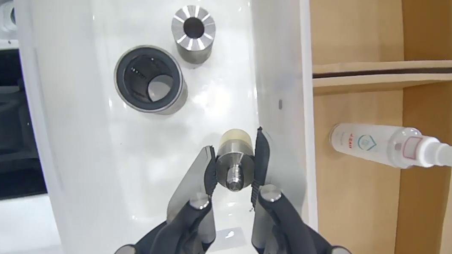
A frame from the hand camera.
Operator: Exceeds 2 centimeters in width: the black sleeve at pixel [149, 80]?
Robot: yes
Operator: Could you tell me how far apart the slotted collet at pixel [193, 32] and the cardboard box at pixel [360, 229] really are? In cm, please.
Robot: Estimated: 34.2 centimeters.
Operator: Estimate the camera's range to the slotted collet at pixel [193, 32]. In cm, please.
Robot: About 17.6 centimeters.
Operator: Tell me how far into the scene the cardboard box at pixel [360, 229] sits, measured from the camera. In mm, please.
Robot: That's 304 millimeters.
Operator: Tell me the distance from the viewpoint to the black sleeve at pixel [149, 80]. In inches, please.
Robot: The black sleeve at pixel [149, 80] sits about 8.4 inches away.
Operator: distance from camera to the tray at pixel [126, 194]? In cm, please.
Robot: The tray at pixel [126, 194] sits about 23.3 centimeters away.
